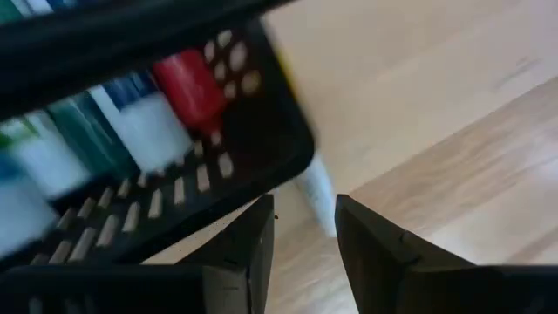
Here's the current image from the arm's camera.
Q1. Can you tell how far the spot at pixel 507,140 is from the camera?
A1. 15.1 centimetres

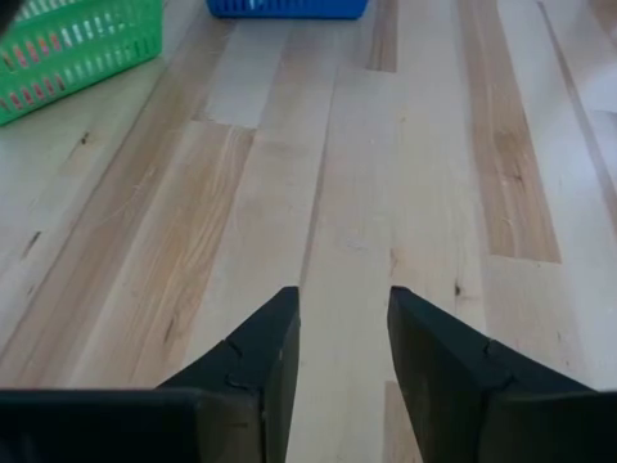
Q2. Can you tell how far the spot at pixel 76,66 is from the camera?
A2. 26.5 centimetres

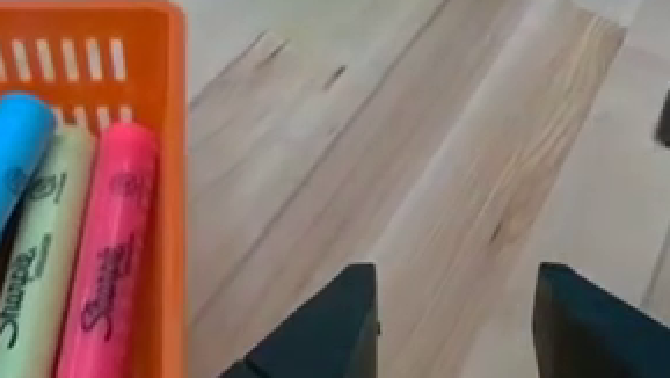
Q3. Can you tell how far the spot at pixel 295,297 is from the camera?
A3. 23.6 centimetres

